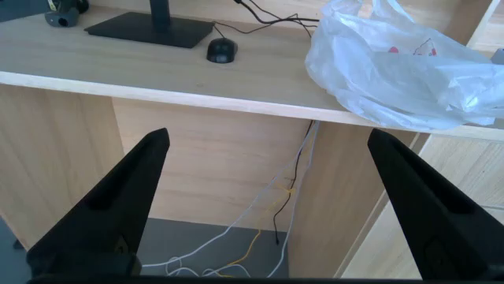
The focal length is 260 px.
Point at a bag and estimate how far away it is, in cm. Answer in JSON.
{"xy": [394, 67], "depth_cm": 27.0}
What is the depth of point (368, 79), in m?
0.31
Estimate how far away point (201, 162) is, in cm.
104.2
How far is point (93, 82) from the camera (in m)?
0.29
